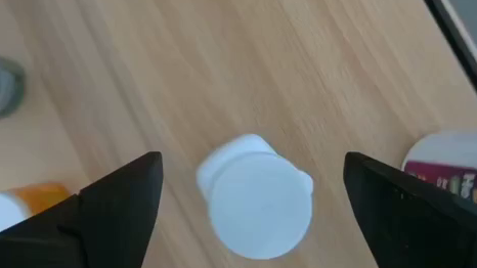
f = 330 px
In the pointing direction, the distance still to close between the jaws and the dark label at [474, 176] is 0.03 meters.
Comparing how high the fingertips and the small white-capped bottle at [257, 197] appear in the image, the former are higher.
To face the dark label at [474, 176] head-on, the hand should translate 0.10 meters right and 0.02 meters down.
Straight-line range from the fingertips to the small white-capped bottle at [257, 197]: 0.02 meters.
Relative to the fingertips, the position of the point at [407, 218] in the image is lower.
